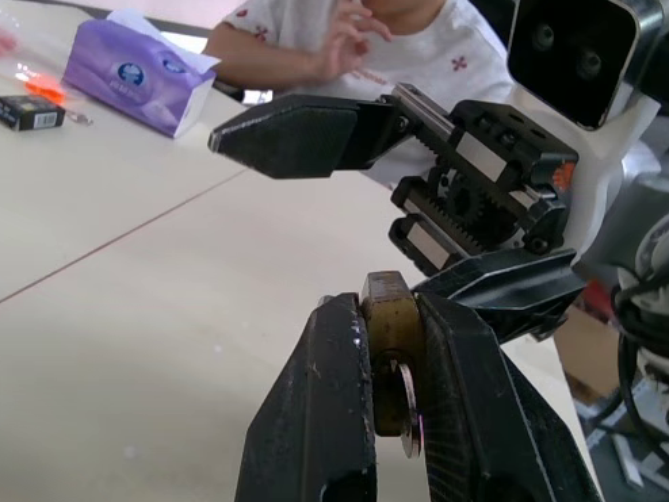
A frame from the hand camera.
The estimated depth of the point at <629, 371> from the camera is 29.6 cm.
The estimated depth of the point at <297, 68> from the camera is 88.0 cm.
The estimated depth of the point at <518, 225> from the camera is 16.2 cm.
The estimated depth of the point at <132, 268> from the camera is 33.1 cm.
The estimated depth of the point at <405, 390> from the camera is 8.6 cm.
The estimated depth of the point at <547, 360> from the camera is 53.9 cm.
